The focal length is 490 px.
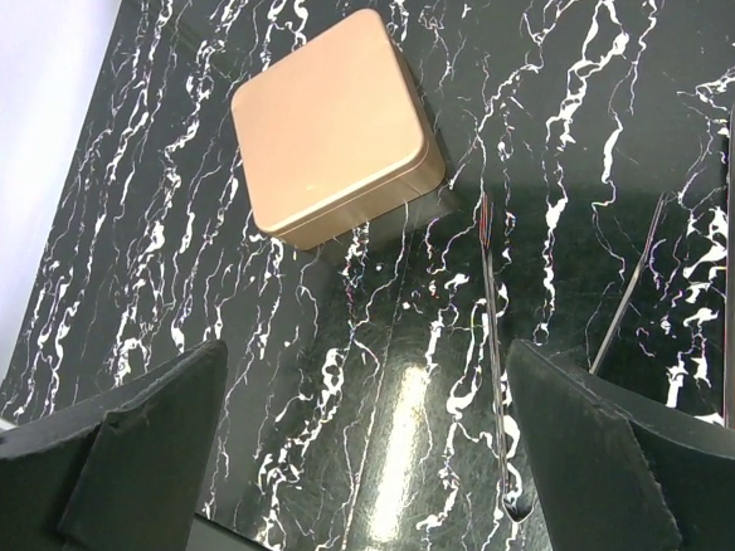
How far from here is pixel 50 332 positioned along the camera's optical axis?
0.69 m

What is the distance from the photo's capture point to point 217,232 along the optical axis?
0.59 m

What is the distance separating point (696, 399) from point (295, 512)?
1.172 feet

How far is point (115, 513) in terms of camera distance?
8.5cm

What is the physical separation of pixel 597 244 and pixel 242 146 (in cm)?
35.3

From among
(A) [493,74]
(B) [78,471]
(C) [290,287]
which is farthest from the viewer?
(C) [290,287]

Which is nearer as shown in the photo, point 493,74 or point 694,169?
point 694,169

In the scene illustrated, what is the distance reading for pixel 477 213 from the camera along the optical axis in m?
0.46

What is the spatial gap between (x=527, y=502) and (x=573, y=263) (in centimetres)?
19.6

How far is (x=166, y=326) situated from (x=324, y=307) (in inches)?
8.69

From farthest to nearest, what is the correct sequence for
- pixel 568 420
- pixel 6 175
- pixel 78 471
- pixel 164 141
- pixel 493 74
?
pixel 6 175 > pixel 164 141 > pixel 493 74 > pixel 568 420 > pixel 78 471

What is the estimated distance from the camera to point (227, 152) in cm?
61.8

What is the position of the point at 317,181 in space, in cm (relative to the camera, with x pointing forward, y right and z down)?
(45.8, -4.6, -8.6)

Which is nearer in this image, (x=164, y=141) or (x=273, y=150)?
(x=273, y=150)

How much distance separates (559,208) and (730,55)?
0.574 ft

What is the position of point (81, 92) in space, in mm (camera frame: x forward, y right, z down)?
(797, -461, -295)

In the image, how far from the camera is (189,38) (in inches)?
27.71

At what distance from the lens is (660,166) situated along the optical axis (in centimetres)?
39.6

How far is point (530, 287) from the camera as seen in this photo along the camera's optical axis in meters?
0.42

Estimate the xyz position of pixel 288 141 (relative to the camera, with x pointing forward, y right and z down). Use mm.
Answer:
(486, -77, -131)

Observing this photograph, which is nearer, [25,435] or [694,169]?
[25,435]

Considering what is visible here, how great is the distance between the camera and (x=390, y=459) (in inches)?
17.24

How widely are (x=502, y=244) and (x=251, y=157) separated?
263 mm
